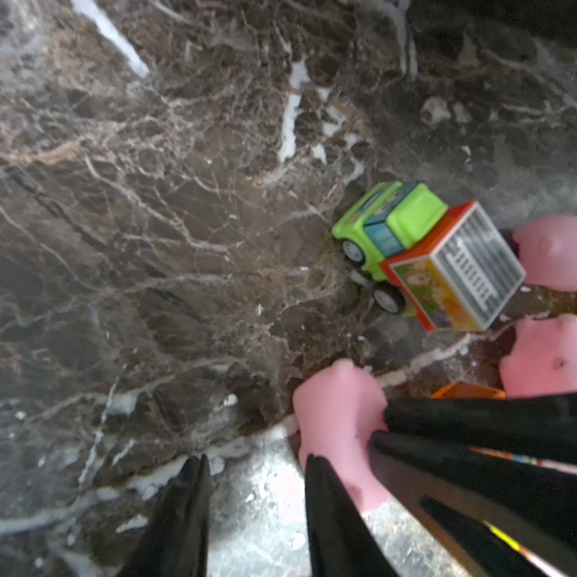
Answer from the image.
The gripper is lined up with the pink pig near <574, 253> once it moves 13 centimetres to the right and 4 centimetres up.
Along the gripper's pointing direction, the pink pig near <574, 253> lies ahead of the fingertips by 6 centimetres.
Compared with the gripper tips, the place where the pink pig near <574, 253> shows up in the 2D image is higher.
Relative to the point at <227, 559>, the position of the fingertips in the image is higher.
